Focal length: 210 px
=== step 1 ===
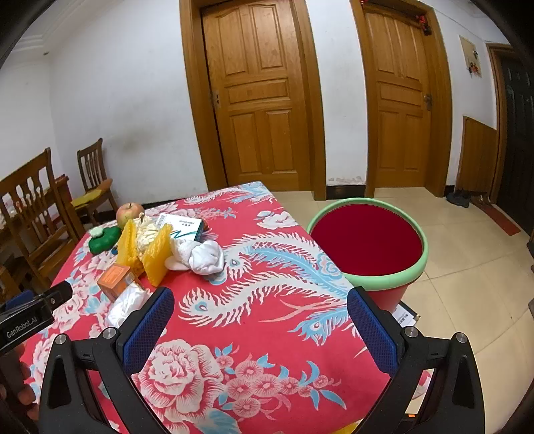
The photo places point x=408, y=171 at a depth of 163 cm.
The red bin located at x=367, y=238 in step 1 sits 46 cm from the camera.
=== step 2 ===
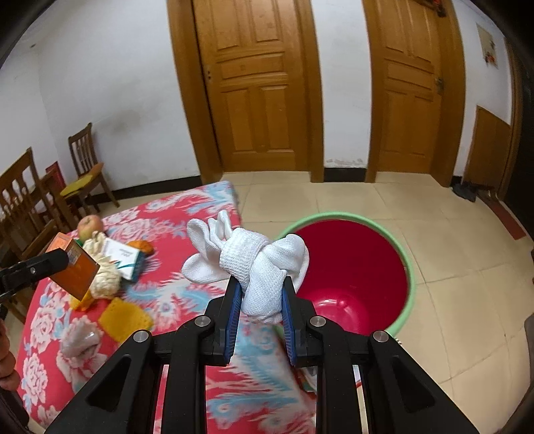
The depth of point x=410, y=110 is 119 cm.
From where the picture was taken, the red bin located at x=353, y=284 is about 43 cm away.
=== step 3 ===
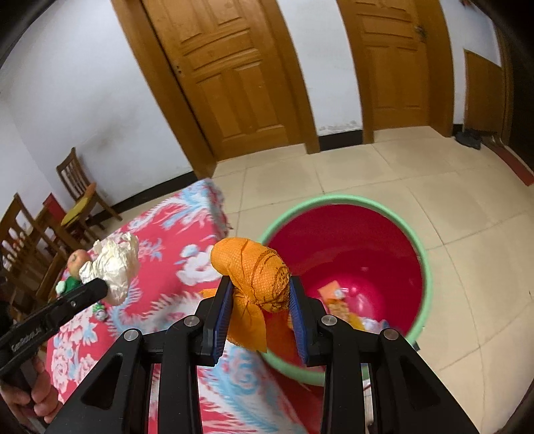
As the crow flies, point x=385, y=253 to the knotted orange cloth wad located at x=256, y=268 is 26 cm.
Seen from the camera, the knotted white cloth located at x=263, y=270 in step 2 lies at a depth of 11 cm.
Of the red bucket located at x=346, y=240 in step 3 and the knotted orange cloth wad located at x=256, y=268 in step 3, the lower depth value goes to the knotted orange cloth wad.
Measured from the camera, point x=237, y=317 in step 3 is 11 cm away.
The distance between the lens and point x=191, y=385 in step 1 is 14 cm.
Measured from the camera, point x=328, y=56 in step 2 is 92 cm away.
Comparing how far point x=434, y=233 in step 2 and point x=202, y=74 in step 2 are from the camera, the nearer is point x=434, y=233 in step 2.
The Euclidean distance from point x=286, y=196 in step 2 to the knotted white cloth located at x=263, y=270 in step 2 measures 137 cm.
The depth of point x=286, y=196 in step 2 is 144 cm.
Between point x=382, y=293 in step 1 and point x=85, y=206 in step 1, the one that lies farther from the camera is point x=85, y=206 in step 1.
